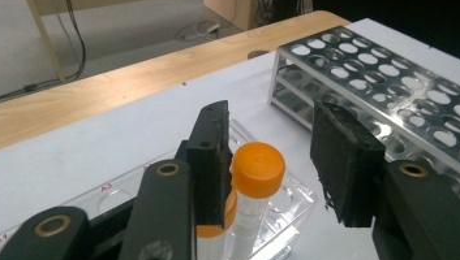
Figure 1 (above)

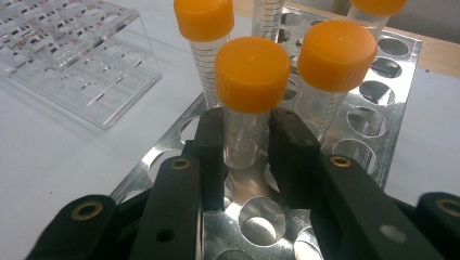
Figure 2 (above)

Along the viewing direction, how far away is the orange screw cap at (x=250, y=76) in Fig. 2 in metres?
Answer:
about 0.061 meters
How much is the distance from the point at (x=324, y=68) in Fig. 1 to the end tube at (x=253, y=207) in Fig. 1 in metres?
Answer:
about 0.179 meters
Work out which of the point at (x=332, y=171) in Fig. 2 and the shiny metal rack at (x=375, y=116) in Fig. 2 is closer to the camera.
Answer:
the point at (x=332, y=171) in Fig. 2
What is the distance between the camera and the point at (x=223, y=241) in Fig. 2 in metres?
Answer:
about 0.089 meters
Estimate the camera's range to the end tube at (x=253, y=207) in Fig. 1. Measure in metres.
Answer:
about 0.111 meters
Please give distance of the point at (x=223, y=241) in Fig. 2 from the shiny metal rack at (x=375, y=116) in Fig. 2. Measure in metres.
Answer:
about 0.097 meters
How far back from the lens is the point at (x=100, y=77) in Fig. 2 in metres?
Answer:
about 0.203 meters
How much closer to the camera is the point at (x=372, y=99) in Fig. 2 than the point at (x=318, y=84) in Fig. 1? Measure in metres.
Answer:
0.137 meters
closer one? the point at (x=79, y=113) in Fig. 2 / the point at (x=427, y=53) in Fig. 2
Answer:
the point at (x=79, y=113) in Fig. 2
